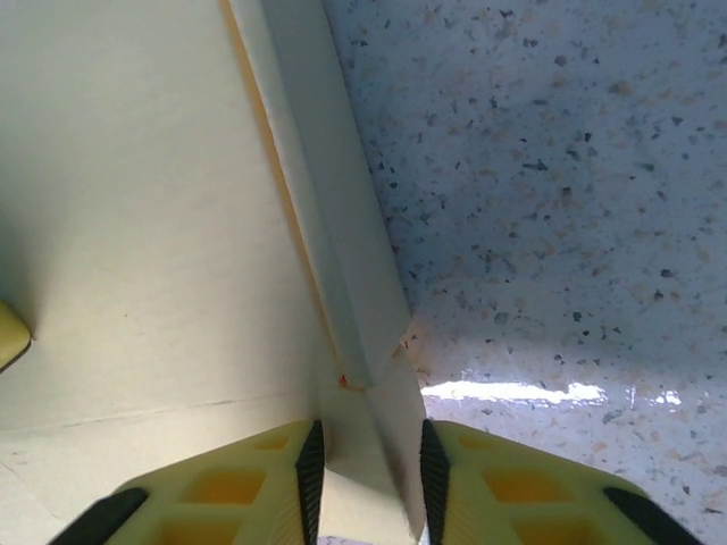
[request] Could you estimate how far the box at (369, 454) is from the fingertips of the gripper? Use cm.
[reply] 0.7 centimetres
